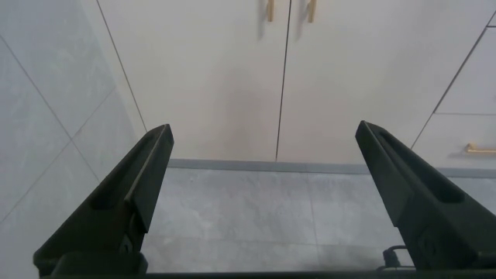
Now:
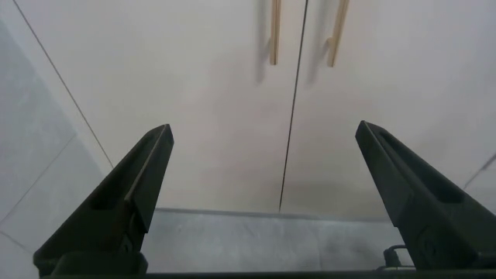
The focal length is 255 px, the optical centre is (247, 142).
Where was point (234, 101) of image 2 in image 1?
[241, 54]
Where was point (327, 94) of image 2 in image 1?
[309, 47]
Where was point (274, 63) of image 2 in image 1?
[271, 21]
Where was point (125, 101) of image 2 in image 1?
[159, 55]
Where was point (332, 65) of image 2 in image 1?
[311, 21]
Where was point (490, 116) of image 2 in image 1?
[430, 65]
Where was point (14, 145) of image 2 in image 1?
[81, 82]
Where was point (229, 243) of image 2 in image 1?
[234, 191]
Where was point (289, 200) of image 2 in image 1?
[284, 147]
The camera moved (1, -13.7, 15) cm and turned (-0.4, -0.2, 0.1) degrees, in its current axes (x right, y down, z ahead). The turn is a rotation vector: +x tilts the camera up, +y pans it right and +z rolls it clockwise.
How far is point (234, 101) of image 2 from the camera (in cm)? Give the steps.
Same point in image 1: (241, 54)
Lens distortion: small
Without the rotation = (241, 54) rotated by (0.4, 0.2, -0.1) degrees = (242, 52)
Parallax in y = 52 - 101 = -49 px
Pixels from centre = 52 - 142 = -90 px
Depth = (focal length * move down - pixels from centre * move ahead) / parallax = (255 * (-13.7) - (-90) * 15) / (-49) = (-3493.5 - (-1350)) / (-49) = -2143.5 / (-49) = 43.7 cm
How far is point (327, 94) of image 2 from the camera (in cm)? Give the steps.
Same point in image 1: (309, 47)
Lens distortion: small
Without the rotation = (309, 47) rotated by (0.4, 0.2, -0.1) degrees = (310, 45)
Parallax in y = 45 - 94 = -49 px
Pixels from centre = 45 - 142 = -97 px
Depth = (focal length * move down - pixels from centre * move ahead) / parallax = (255 * (-13.7) - (-97) * 15) / (-49) = (-3493.5 - (-1455)) / (-49) = -2038.5 / (-49) = 41.6 cm
